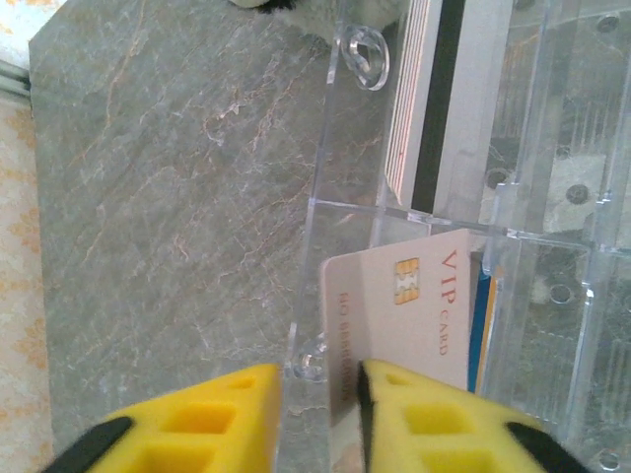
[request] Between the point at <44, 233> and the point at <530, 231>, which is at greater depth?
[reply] point at <44, 233>
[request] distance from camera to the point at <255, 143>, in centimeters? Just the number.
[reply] 25.6
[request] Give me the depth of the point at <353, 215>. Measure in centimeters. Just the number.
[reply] 21.5
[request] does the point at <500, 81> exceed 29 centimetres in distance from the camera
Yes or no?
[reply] No.
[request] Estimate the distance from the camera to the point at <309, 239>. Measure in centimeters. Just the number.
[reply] 23.0
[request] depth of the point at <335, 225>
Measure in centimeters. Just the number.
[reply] 22.1
